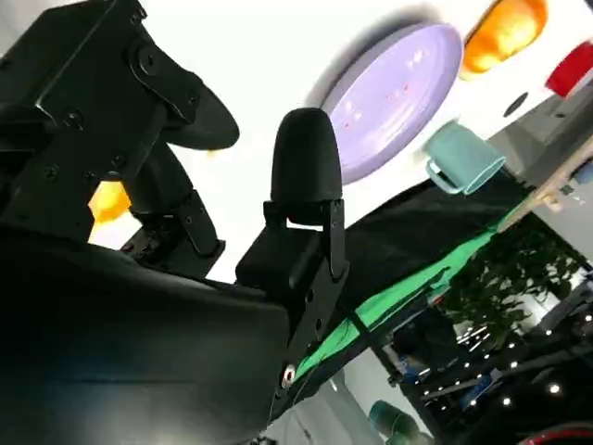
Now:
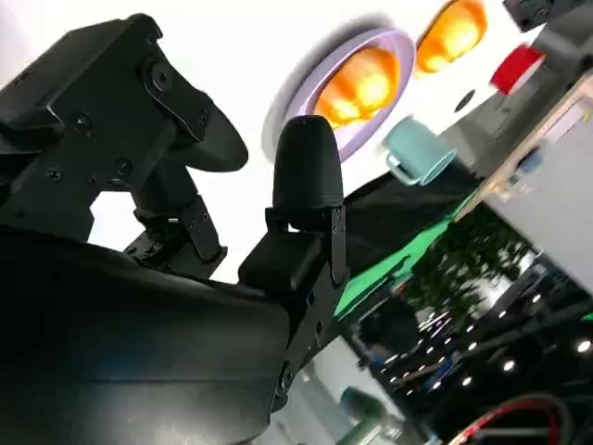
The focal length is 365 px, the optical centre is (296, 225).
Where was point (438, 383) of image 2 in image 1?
[474, 401]
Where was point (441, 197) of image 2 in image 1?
[485, 207]
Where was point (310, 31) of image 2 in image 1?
[347, 24]
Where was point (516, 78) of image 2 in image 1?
[576, 79]
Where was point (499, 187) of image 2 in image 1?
[550, 198]
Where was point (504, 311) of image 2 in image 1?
[551, 330]
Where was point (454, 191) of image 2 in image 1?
[500, 201]
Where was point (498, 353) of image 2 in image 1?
[543, 374]
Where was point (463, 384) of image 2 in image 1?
[503, 404]
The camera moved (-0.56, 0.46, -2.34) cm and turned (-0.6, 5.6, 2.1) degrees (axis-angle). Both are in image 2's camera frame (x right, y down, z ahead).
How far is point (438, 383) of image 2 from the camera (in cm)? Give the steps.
Same point in image 1: (474, 401)
Lens distortion: small
Without the rotation = (474, 401) rotated by (0.6, -5.6, -2.1) degrees = (437, 383)
Shift in x = 437 - 438 = -1 px, too small to triangulate
Depth by eye ≈ 511.3 cm
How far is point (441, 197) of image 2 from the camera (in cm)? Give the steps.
Same point in image 1: (485, 207)
Lens distortion: small
Without the rotation = (485, 207) rotated by (0.6, -5.6, -2.1) degrees = (441, 198)
Shift in y = 198 - 197 = 1 px, too small to triangulate
Depth by eye ≈ 112.6 cm
